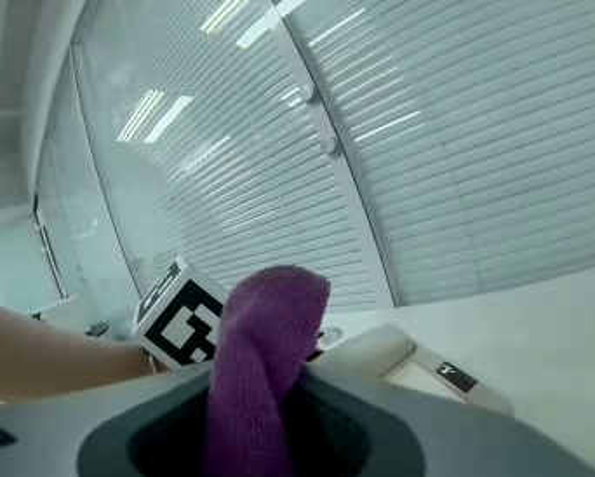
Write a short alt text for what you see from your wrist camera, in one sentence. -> A gripper holds a purple cloth above a white surface, beside a glass wall with closed blinds.
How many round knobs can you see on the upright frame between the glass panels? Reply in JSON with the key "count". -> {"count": 2}
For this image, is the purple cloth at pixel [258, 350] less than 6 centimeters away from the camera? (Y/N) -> N
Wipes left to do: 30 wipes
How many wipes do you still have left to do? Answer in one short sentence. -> I have 30 wipes left to do.
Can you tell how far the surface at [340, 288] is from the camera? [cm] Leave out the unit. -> 57.4
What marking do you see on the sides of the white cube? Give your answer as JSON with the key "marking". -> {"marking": "blocky black and white square marker"}
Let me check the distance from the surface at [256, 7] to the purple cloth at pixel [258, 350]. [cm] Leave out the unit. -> 67.9
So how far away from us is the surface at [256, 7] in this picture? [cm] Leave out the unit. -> 46.8
